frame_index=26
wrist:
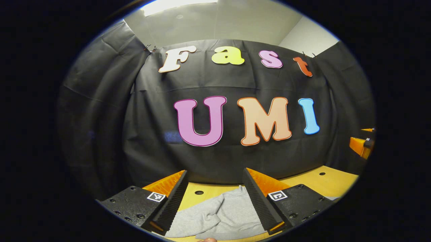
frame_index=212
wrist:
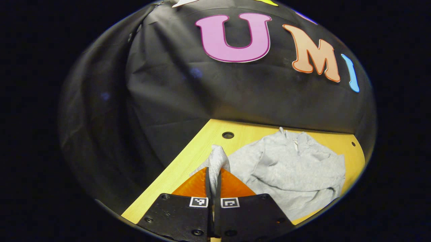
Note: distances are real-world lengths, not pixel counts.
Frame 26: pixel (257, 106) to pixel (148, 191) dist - 64.3 centimetres
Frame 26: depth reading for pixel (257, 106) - 59.9 centimetres
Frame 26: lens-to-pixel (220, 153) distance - 60.3 centimetres
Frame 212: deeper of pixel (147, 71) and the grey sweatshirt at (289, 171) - pixel (147, 71)
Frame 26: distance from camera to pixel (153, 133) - 61.9 centimetres
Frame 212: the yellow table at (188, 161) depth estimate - 33.2 centimetres
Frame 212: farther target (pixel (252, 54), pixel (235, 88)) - pixel (235, 88)
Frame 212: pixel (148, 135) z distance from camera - 58.2 centimetres
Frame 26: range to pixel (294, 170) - 50.2 centimetres
